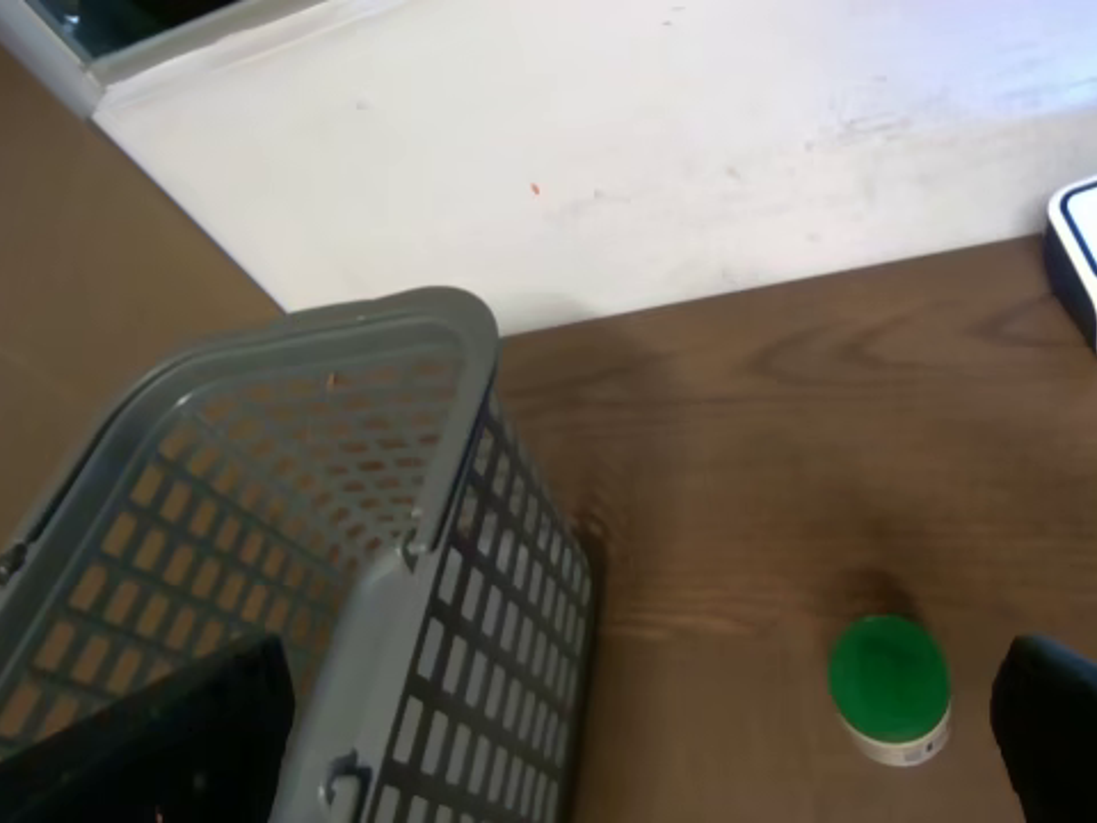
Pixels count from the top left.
Question: For my lab report, what is the width of the ribbed green cap located at column 887, row 664? Round it.
Answer: The real-world width of the ribbed green cap located at column 887, row 664 is close to 6 centimeters.

Question: Estimate the distance from the camera to the ribbed green cap located at column 887, row 664. Round it.
Answer: The camera sees the ribbed green cap located at column 887, row 664 at a depth of 42 centimeters.

